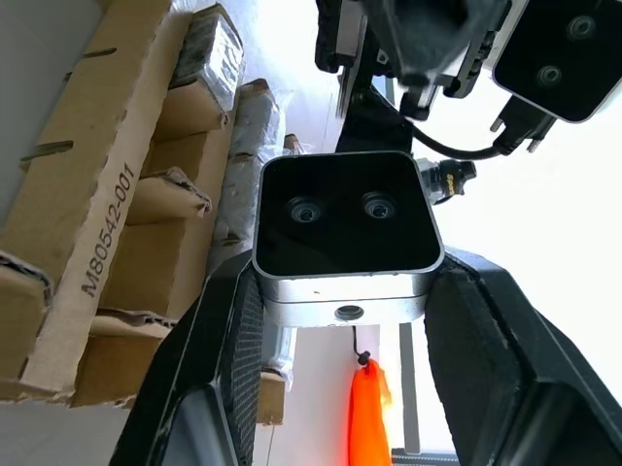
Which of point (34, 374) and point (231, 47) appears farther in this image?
point (231, 47)

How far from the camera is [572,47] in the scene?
0.123 metres

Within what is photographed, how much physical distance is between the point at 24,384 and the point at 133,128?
84mm

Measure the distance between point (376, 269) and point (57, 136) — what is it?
11.4 centimetres

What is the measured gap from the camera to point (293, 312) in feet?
0.318

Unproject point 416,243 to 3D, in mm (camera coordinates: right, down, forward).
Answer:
(26, 3, 90)

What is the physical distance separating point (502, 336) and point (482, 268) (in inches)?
0.78

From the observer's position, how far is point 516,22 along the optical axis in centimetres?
13.0

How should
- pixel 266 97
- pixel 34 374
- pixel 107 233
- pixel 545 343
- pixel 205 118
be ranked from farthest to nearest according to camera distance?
1. pixel 266 97
2. pixel 205 118
3. pixel 107 233
4. pixel 34 374
5. pixel 545 343

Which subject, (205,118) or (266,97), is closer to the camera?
(205,118)

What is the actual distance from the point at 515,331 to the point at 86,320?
3.96 inches

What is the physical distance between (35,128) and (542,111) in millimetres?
188

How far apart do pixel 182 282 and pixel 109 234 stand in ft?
0.120

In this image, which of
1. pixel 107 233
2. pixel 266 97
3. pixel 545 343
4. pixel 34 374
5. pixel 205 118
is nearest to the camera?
pixel 545 343

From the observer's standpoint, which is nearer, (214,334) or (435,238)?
(214,334)

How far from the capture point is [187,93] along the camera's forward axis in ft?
0.521

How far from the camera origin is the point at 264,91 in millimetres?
227

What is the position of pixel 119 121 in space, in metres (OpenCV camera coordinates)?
(-0.061, -0.036, 0.125)

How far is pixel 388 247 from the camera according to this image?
0.090 meters

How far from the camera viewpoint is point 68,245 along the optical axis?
0.328 ft

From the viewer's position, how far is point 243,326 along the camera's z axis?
7.2 cm

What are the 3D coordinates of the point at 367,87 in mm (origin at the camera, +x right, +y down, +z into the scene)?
(23, -52, 138)

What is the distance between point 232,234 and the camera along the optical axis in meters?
0.169
